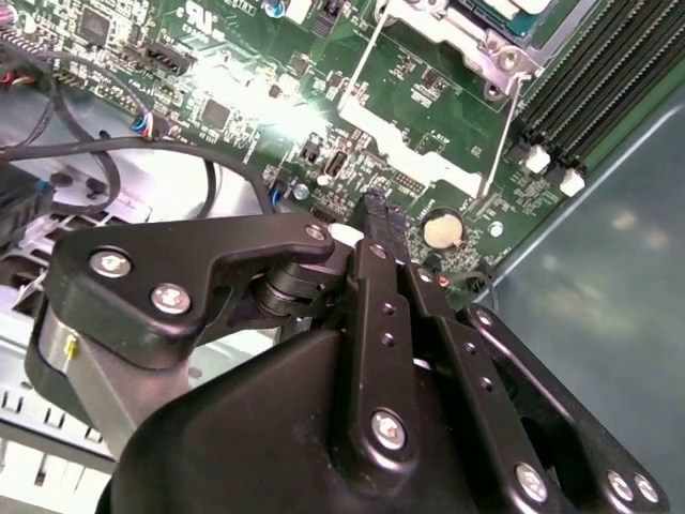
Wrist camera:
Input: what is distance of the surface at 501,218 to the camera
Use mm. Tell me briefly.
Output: About 215 mm.
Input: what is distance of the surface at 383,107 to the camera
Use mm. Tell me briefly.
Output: About 188 mm.
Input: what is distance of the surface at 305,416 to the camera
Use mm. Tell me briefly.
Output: About 67 mm.
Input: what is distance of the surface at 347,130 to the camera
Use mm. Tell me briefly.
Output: About 195 mm.
